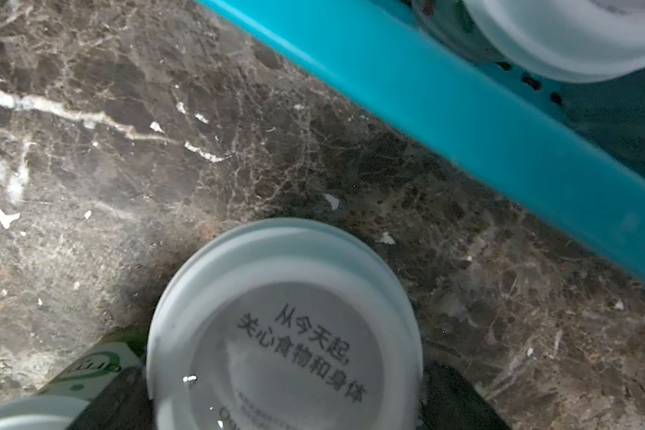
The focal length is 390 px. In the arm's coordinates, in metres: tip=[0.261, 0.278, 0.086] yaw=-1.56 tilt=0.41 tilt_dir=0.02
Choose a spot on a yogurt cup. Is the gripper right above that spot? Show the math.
Yogurt cup: at (285, 358)
Going straight down, the gripper lands at: (284, 378)
Gap right in the picture ≈ 0.000 m
Gap up in the picture ≈ 0.005 m
Picture right, in the arm's axes = (cos(yaw), sin(yaw)) = (cos(-1.56), sin(-1.56)) = (0.011, -1.000)
Picture up, in the arm's axes = (-sin(yaw), cos(yaw)) = (1.000, 0.011)
Move = gap right × picture right + gap up × picture up = 0.000 × (0.011, -1.000) + 0.005 × (1.000, 0.011) = (0.005, 0.000) m
Goal = tip + move = (0.261, 0.278) + (0.005, 0.000) = (0.266, 0.278) m
Length of the move = √(0.005² + 0.000²) = 0.005 m
Lined up (within 0.02 m)? 0.005 < 0.02, so yes
